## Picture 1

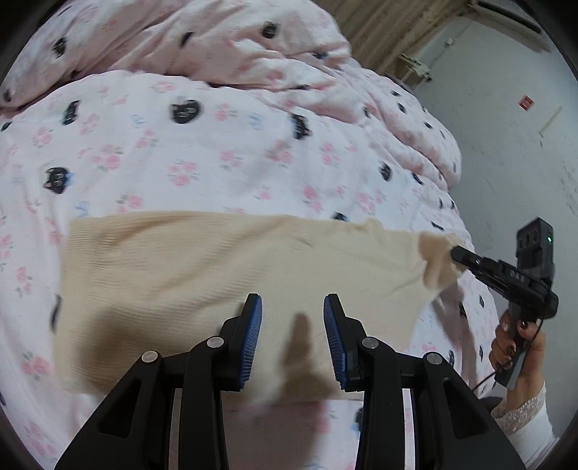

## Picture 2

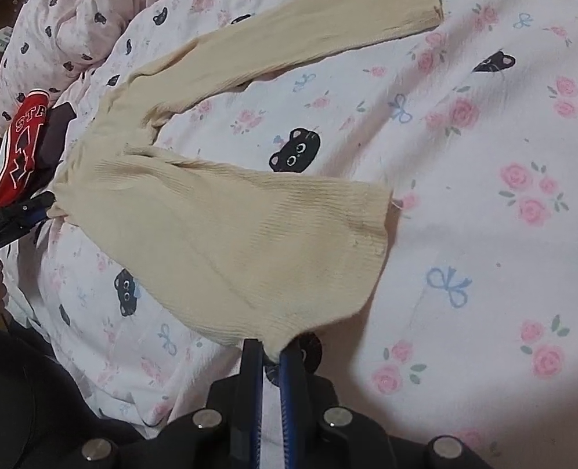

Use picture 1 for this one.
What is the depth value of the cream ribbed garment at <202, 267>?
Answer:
Its depth is about 13 centimeters.
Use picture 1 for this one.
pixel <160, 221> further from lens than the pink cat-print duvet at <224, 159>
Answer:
No.
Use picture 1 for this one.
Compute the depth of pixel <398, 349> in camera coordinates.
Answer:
About 17 centimeters from the camera.
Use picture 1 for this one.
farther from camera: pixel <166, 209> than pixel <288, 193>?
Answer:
No.
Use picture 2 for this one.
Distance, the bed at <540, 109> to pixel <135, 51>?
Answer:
Straight line: 56 centimeters.
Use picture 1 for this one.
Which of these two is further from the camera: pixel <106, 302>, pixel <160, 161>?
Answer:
It would be pixel <160, 161>.
